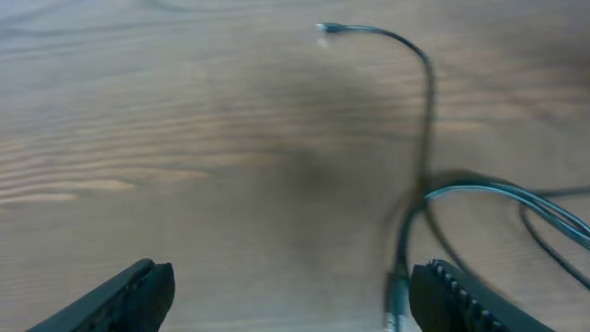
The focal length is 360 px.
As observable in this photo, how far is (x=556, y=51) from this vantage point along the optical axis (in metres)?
0.351

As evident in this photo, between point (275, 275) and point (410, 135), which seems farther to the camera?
point (410, 135)

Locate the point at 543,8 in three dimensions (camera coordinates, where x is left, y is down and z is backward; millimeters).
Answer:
(-267, -169, -373)

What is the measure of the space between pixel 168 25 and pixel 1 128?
0.218 metres

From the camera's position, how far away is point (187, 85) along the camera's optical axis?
38.3 centimetres

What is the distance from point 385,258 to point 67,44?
441 millimetres

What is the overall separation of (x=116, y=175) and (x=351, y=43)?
0.281m

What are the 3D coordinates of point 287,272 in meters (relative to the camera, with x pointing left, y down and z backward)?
(0.006, 0.089, -0.299)

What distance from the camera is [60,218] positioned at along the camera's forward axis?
33.9 centimetres

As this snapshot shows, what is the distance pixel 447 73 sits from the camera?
355 millimetres

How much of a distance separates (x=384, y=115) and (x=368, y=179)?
6.9cm

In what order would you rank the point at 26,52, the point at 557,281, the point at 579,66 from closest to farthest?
the point at 557,281 < the point at 579,66 < the point at 26,52

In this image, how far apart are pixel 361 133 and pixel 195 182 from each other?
0.165m

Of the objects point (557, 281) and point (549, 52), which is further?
point (549, 52)

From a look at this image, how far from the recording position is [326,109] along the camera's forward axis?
1.161 ft

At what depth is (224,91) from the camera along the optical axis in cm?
37.5

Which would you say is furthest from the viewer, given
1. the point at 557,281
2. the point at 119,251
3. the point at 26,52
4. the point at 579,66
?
the point at 26,52

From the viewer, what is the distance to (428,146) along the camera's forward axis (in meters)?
0.328

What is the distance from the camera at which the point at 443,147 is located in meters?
0.326

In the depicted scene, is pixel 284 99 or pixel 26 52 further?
pixel 26 52

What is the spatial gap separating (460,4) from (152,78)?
0.354 m

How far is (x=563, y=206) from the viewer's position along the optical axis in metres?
0.296

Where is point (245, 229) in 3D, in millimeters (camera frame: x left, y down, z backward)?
(44, 56, -317)
